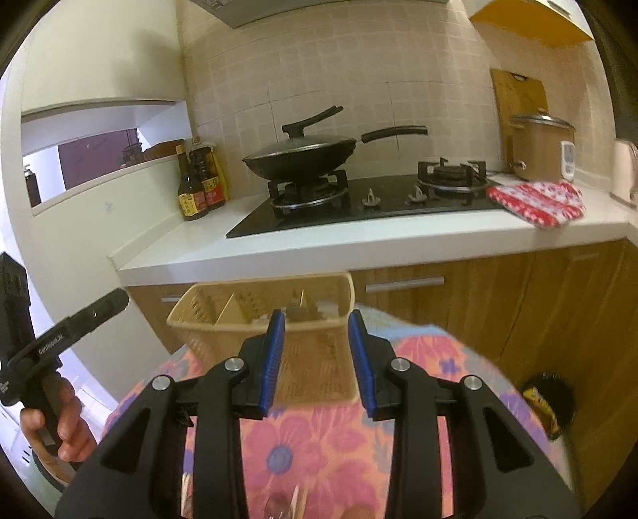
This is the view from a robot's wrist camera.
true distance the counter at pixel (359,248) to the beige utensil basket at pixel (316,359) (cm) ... 21.2
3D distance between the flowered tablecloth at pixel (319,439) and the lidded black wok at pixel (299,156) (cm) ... 52.5
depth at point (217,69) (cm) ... 72.1
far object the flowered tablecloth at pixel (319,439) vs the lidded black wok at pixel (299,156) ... lidded black wok
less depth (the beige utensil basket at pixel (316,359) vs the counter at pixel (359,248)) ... beige utensil basket
